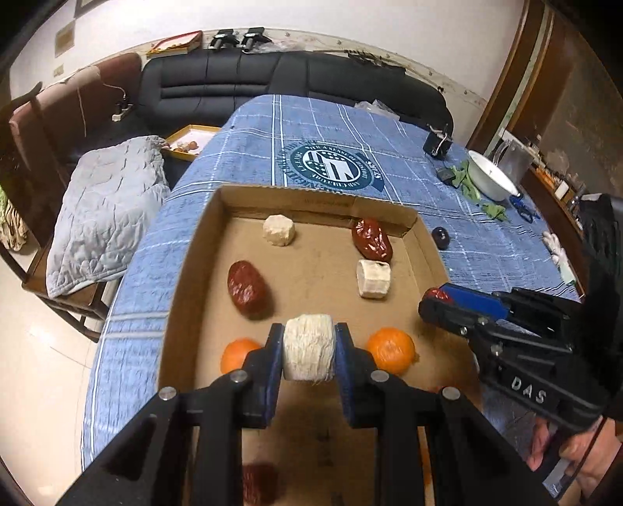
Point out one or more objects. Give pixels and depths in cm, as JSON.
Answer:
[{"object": "wrinkled dark red date", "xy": [248, 287], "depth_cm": 15.3}, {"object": "cardboard tray", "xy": [187, 272], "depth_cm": 14.3}]

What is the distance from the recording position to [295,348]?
0.098 metres

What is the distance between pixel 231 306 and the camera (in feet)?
0.544

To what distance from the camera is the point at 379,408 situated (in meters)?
0.066

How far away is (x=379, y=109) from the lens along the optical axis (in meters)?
0.769

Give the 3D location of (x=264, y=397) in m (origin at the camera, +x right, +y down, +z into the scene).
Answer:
(-0.014, 0.043, 0.070)

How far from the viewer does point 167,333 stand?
113 millimetres

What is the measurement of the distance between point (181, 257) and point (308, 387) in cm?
13.7

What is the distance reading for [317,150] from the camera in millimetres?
330

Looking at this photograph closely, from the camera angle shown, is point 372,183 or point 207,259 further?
point 372,183

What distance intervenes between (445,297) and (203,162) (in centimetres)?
29.3

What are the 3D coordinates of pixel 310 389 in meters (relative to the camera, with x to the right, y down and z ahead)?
(0.002, 0.078, 0.142)

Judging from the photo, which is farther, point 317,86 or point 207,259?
point 317,86

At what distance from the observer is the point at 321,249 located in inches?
8.41

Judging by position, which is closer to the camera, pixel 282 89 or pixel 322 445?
pixel 322 445

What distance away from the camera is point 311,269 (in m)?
0.198

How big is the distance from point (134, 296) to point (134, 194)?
0.444 m
